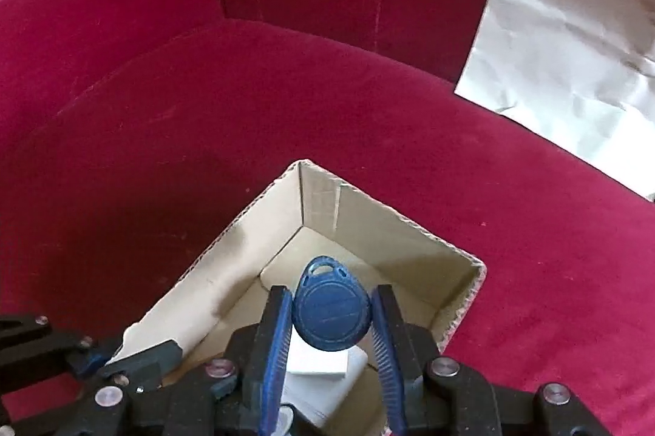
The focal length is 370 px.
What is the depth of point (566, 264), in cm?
24.5
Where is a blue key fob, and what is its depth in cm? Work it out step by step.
Pixel: (330, 311)
Endpoints: (300, 276), (359, 341)
Span in the image = sqrt((359 - 300)^2 + (341 - 276)^2) = 88 px
Physical span ≈ 2.6 cm
Depth = focal length * physical span / span in the image = 370 * 2.6 / 88 = 10.9 cm
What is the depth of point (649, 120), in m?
0.269
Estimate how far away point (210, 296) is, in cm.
19.7
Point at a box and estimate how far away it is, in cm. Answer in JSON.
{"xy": [400, 241], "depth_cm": 20.5}
